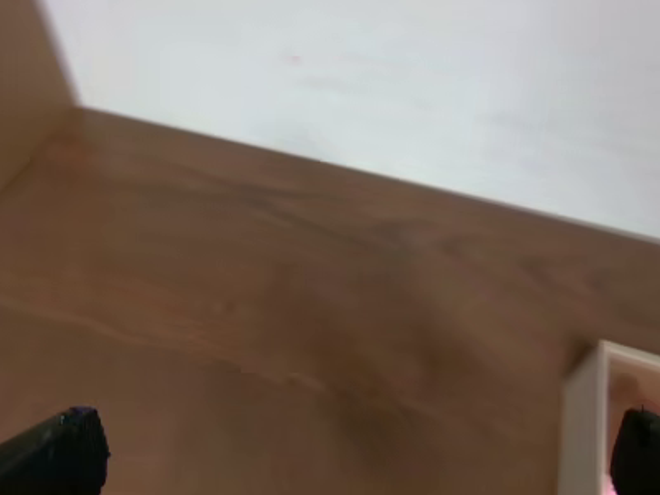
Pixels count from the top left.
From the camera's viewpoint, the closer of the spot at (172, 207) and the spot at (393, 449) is the spot at (393, 449).
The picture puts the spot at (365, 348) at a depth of 62.8 centimeters.
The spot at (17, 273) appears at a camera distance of 66.8 centimeters.
